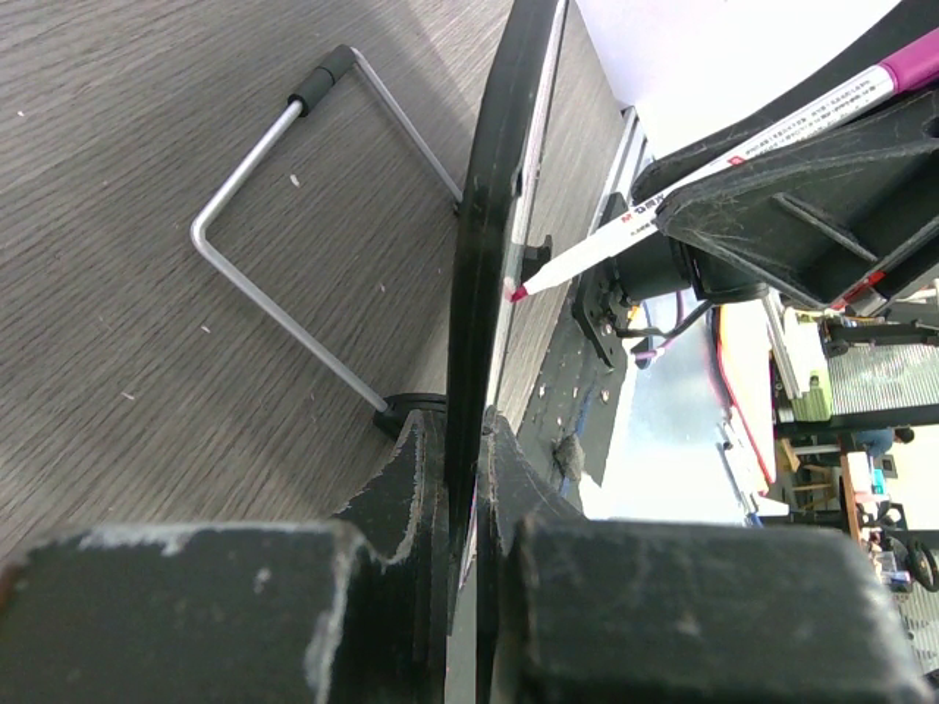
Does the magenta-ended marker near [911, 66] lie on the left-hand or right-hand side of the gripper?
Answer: Right
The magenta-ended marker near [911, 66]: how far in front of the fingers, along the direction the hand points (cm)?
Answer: About 9.1 centimetres
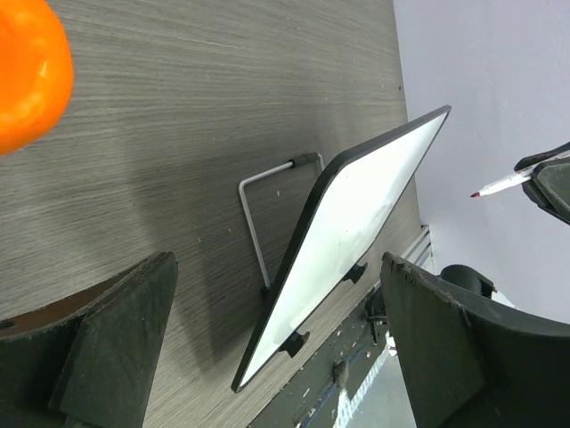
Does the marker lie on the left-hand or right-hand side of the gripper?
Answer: Right
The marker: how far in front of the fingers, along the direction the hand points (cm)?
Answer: About 12.6 centimetres
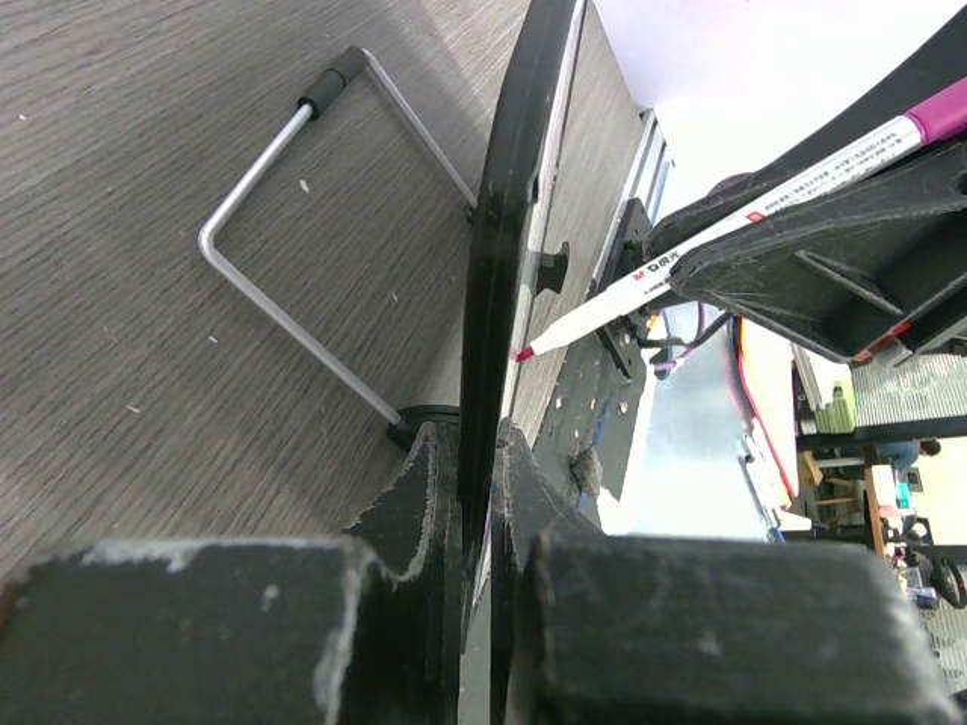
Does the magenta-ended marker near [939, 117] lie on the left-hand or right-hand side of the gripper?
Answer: Right
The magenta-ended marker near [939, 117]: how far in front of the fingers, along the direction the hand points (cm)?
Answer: About 7.7 centimetres
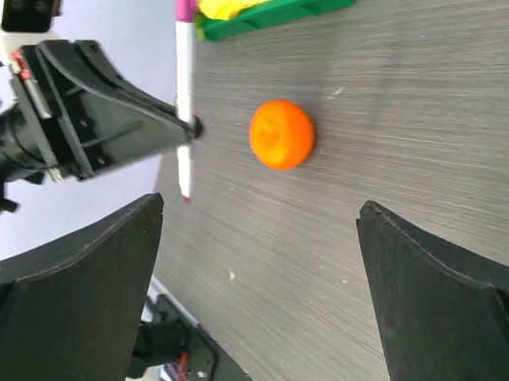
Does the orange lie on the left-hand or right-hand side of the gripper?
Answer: Right
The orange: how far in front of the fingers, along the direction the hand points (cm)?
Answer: About 21.6 centimetres
